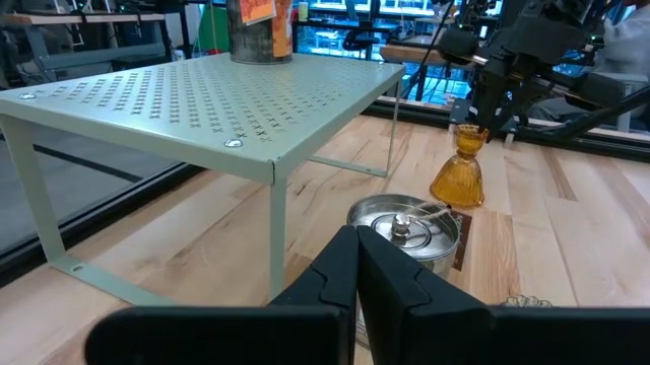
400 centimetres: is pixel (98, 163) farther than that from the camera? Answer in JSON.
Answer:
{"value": false}
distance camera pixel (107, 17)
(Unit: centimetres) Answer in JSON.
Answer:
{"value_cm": 250.6}
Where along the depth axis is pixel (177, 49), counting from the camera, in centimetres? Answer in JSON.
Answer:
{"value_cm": 340.2}
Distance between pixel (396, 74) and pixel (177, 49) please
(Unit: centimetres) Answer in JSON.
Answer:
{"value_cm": 369.4}
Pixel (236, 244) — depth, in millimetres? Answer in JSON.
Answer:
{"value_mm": 328}
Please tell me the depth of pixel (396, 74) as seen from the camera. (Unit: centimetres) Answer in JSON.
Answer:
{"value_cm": 35.8}
